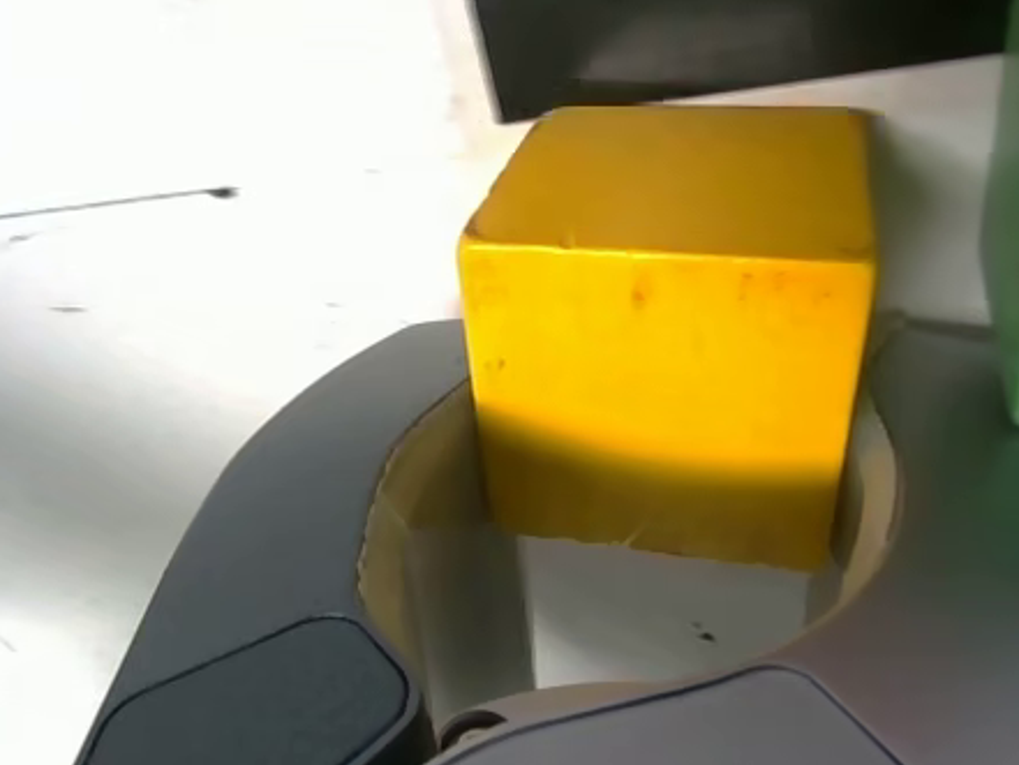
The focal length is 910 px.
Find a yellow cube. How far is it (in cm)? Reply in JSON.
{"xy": [666, 262], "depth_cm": 8.7}
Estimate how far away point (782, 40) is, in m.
0.112
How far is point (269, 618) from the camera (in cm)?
7.7
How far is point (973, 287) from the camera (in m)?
0.123
